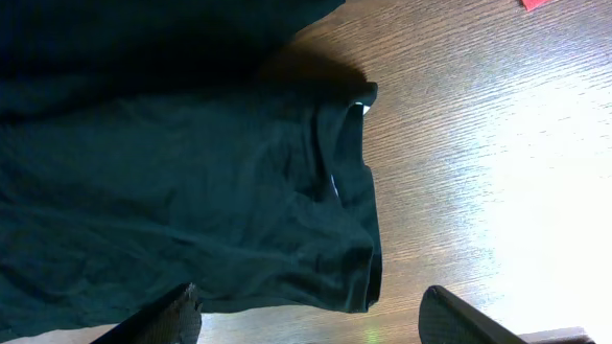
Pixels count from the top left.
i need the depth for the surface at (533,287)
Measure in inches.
10.6 in
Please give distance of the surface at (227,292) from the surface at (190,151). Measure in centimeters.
14.4 cm
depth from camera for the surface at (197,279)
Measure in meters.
0.311 m
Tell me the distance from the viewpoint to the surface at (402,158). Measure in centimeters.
23.5 cm
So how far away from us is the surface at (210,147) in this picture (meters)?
0.243 m
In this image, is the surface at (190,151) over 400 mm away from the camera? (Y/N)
N
